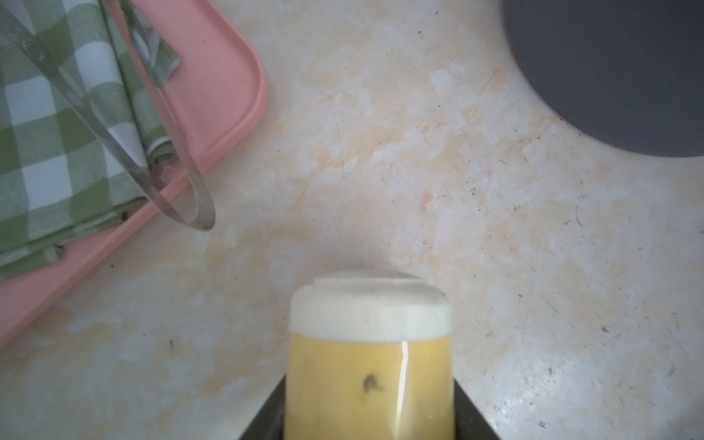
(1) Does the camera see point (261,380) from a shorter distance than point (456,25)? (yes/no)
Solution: yes
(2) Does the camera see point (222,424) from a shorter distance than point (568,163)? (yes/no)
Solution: yes
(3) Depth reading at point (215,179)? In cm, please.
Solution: Its depth is about 14.4 cm.
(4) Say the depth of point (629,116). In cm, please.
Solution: Approximately 14.6 cm.
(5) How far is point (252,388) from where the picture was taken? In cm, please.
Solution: The camera is 13.3 cm from point (252,388).
